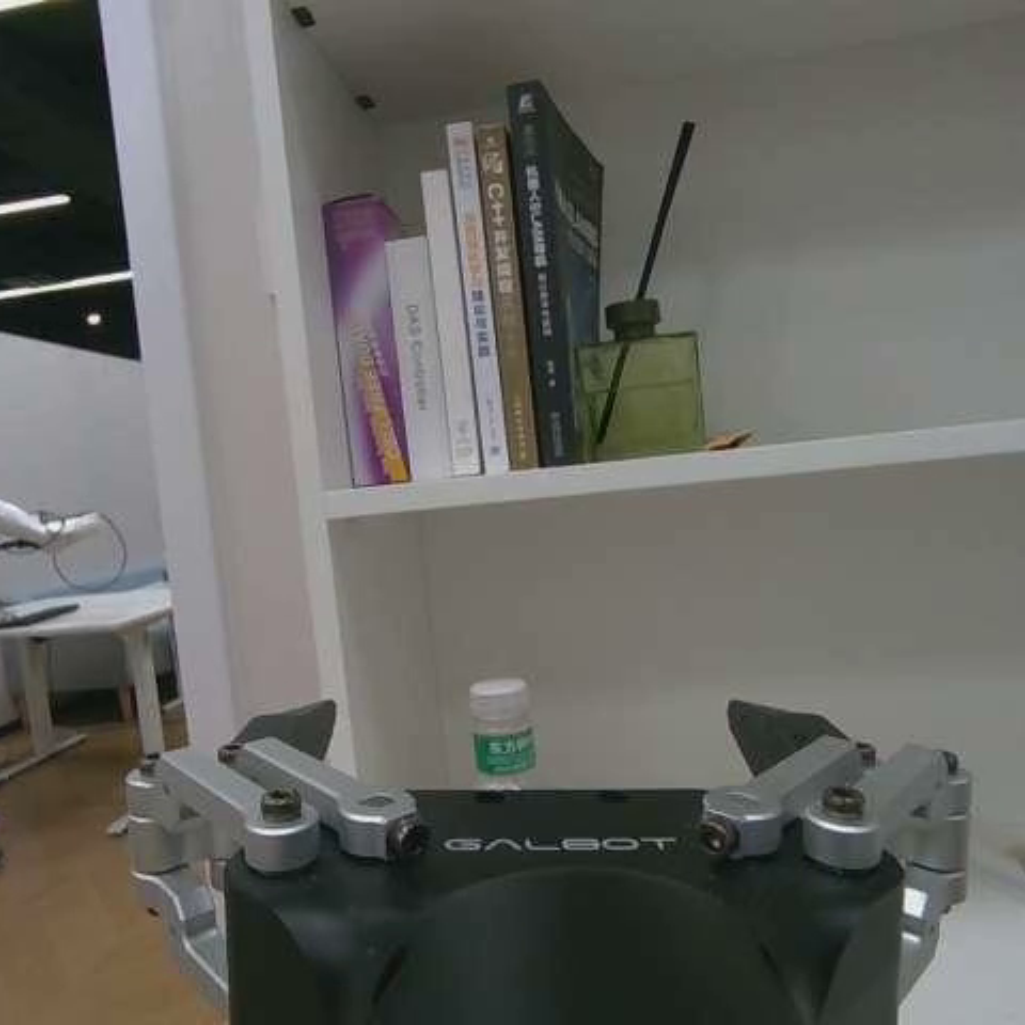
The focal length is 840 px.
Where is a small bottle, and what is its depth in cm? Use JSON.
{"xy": [502, 735], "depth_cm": 55.3}
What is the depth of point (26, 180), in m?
6.03
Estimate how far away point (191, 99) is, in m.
0.80
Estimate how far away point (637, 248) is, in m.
0.73
